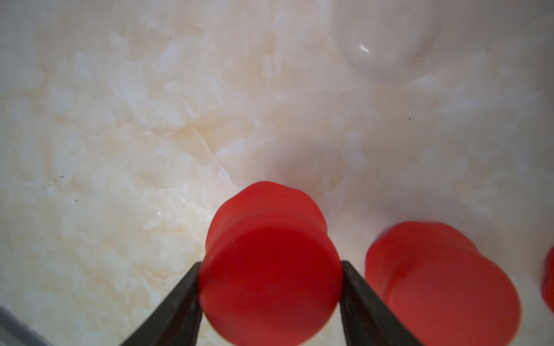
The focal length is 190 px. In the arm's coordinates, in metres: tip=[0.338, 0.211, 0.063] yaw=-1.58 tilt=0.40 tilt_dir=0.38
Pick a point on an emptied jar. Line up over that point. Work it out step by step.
Emptied jar: pixel (397, 39)
Going straight down, the gripper lands at: (283, 230)
Error right in the image ≈ 0.070 m
Error up in the image ≈ 0.122 m
Image right, in the arm's axes = (cos(yaw), sin(yaw)) = (cos(-1.58), sin(-1.58)) = (-0.009, -1.000)
Image up, in the arm's axes = (-sin(yaw), cos(yaw)) = (1.000, -0.009)
Move = error right × image right + error up × image up = 0.070 × (-0.009, -1.000) + 0.122 × (1.000, -0.009) = (0.121, -0.071) m
Target = tip + move = (0.338, 0.211) + (0.121, -0.071) = (0.459, 0.140) m
Distance to move = √(0.121² + (-0.071)²) = 0.140 m
Lined up before the move (within 0.02 m)? 0.140 ≥ 0.02, so no
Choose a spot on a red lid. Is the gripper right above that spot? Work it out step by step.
Red lid: pixel (449, 293)
Going straight down, the gripper lands at: (283, 230)
Error right in the image ≈ 0.091 m
Error up in the image ≈ -0.012 m
Image right, in the arm's axes = (cos(yaw), sin(yaw)) = (cos(-1.58), sin(-1.58)) = (-0.009, -1.000)
Image up, in the arm's axes = (-sin(yaw), cos(yaw)) = (1.000, -0.009)
Move = error right × image right + error up × image up = 0.091 × (-0.009, -1.000) + (-0.012) × (1.000, -0.009) = (-0.013, -0.091) m
Target = tip + move = (0.338, 0.211) + (-0.013, -0.091) = (0.325, 0.120) m
Distance to move = √((-0.013)² + (-0.091)²) = 0.092 m
Lined up (within 0.02 m)? 0.092 ≥ 0.02, so no
